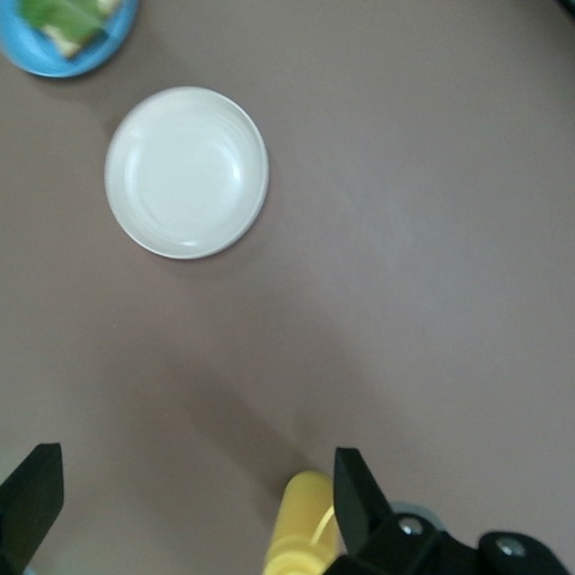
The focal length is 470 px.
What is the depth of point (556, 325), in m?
0.482
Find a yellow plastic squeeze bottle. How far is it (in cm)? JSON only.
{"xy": [303, 545], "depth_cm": 40.1}
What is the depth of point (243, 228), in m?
0.536
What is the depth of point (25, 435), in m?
0.638
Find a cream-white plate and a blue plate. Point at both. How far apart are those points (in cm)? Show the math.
Cream-white plate: at (186, 167), depth ≈ 56.3 cm
Blue plate: at (23, 44), depth ≈ 59.7 cm
Gap in the image plane ≈ 27.5 cm
Depth gap = 59.7 − 56.3 = 3.4 cm
Straight-line distance = √(gap in the image plane² + depth gap²) = √(27.5² + 3.4²) = 27.7 cm
